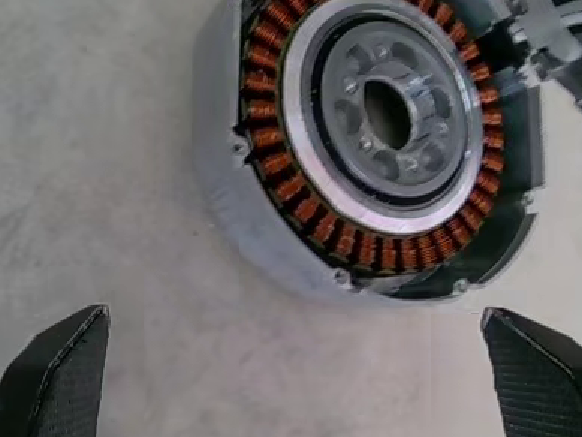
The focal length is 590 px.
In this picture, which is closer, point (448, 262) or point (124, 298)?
point (124, 298)

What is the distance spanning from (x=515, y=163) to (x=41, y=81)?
0.405 ft

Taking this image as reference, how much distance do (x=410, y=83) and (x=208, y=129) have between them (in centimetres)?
5.5

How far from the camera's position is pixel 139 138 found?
0.135 metres

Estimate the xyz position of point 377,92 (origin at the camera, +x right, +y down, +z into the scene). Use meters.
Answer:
(0.021, -0.031, 0.151)

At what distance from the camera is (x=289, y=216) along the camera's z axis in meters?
0.131

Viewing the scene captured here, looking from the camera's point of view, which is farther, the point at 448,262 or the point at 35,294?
the point at 448,262

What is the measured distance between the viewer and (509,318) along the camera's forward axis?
10.2 cm

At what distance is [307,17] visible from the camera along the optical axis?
13.8 centimetres

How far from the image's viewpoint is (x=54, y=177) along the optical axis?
0.406 feet

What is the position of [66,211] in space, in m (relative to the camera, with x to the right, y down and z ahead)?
(-0.048, -0.001, 0.124)

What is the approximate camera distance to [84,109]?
0.130 metres

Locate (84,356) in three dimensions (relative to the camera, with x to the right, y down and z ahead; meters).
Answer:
(-0.032, 0.021, 0.087)

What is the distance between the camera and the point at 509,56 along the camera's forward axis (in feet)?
0.542

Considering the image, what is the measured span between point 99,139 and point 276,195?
0.136 feet

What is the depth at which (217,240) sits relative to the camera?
0.139m

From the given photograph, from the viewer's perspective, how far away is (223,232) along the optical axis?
0.461 feet

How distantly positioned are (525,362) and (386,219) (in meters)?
0.054

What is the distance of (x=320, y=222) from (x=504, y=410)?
5.3cm

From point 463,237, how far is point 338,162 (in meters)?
0.040
